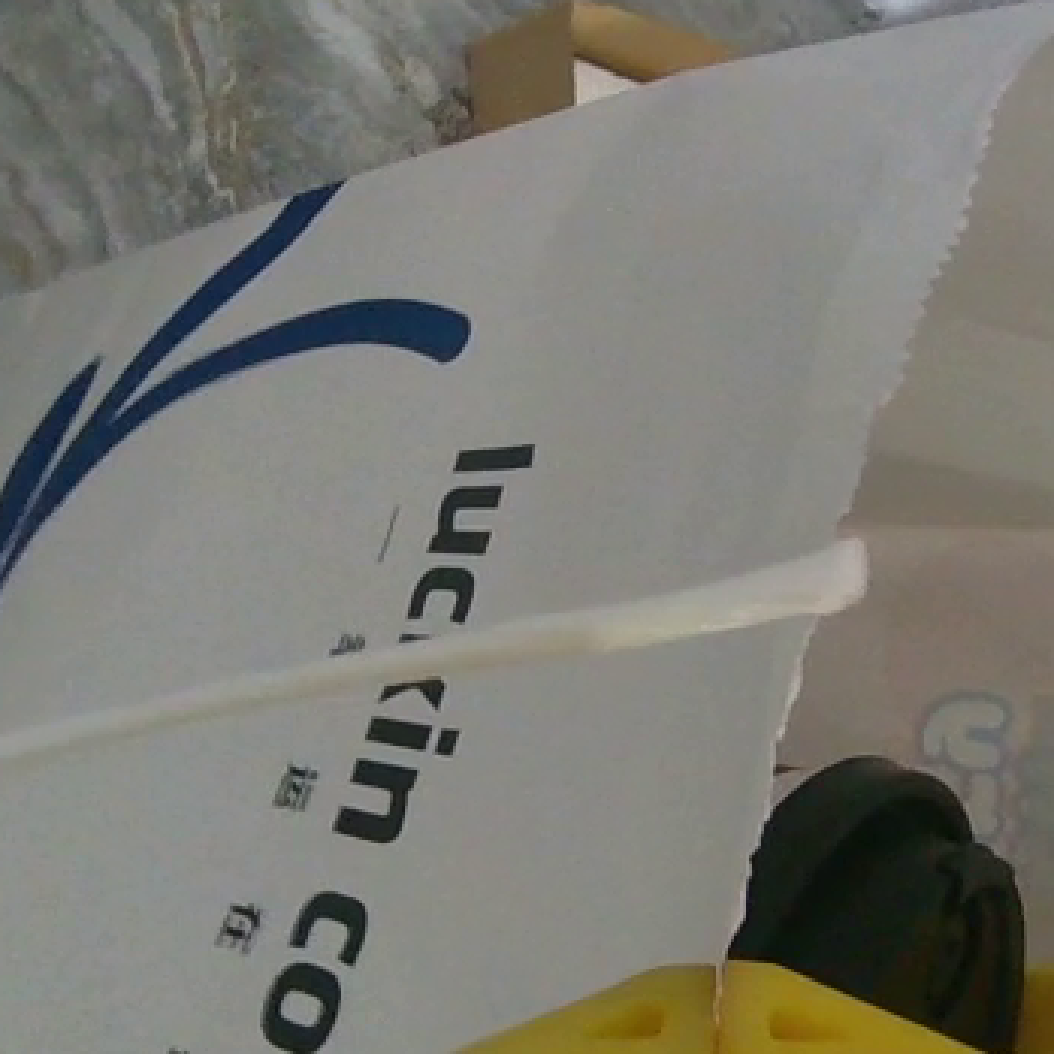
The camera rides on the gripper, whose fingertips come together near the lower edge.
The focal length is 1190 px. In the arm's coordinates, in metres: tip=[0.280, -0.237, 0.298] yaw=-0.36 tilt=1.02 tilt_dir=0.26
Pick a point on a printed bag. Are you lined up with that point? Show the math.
Printed bag: at (318, 678)
Where the gripper would land if lowered vertically: (423, 971)
Offset right in the picture ≈ 0.002 m
Offset up in the picture ≈ 0.029 m
Picture right, in the arm's axes = (cos(yaw), sin(yaw)) = (cos(-0.36), sin(-0.36)) = (0.936, -0.352)
Picture up, in the arm's axes = (-sin(yaw), cos(yaw)) = (0.352, 0.936)
Move = offset right · picture right + offset up · picture up = 0.002 · (0.936, -0.352) + 0.029 · (0.352, 0.936) = (0.012, 0.026) m
Target = tip + move = (0.280, -0.237) + (0.012, 0.026) = (0.292, -0.211) m
Distance to move = √(0.012² + 0.026²) = 0.029 m
Lined up (within 0.02 m)? 0.029 ≥ 0.02, so no
